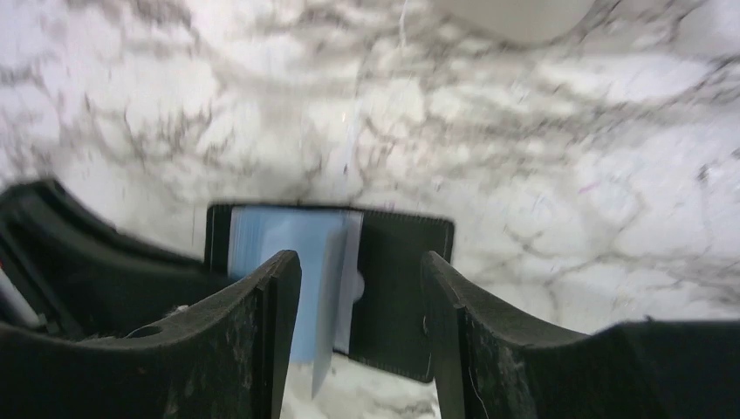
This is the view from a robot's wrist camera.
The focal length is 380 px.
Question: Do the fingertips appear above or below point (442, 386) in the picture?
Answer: above

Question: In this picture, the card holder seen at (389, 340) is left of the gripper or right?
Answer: right

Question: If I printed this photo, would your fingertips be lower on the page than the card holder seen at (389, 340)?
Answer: no

